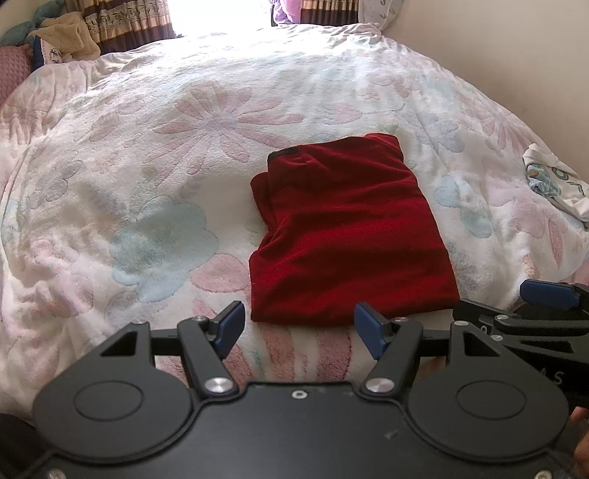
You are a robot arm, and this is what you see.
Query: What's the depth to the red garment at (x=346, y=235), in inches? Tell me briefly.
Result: 14.1 inches, roughly.
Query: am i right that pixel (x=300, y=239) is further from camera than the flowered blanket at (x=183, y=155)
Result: no
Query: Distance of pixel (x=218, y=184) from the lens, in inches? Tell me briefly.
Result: Roughly 17.5 inches from the viewpoint.
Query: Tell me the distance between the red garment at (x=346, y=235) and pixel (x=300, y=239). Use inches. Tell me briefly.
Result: Approximately 2.4 inches.
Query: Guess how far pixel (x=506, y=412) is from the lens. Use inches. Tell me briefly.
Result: 1.6 inches from the camera.
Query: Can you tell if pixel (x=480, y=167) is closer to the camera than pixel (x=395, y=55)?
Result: yes
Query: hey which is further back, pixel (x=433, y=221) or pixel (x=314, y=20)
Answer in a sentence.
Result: The farther one is pixel (x=314, y=20).
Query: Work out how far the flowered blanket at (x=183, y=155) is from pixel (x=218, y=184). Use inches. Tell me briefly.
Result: Roughly 4.9 inches in a straight line.
